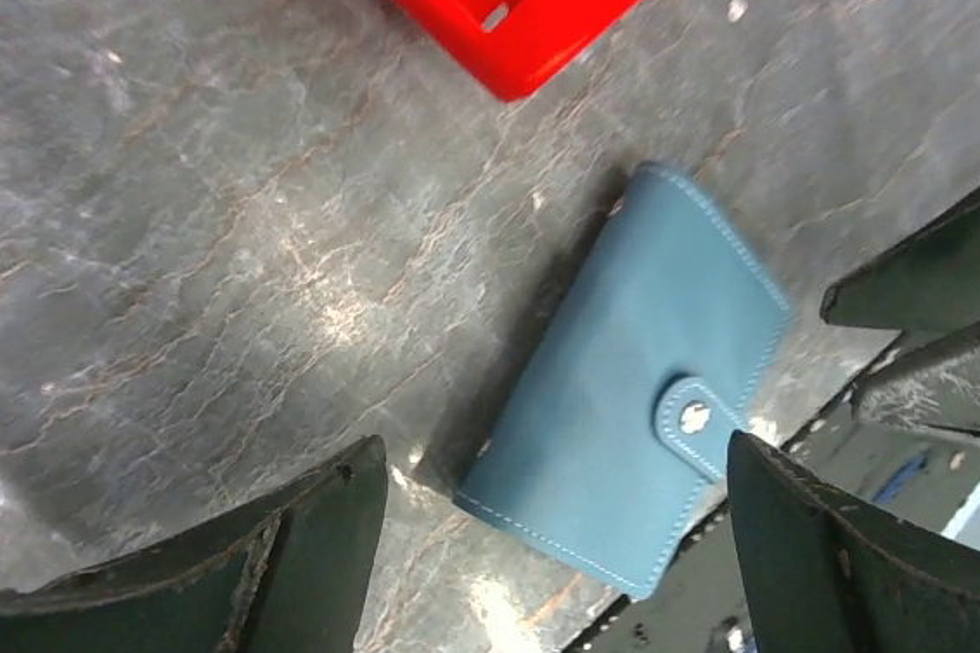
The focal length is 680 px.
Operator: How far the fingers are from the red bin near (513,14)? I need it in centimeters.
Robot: about 8.9 cm
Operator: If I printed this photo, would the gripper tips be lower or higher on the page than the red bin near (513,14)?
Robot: lower
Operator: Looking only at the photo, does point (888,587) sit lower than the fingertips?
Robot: yes
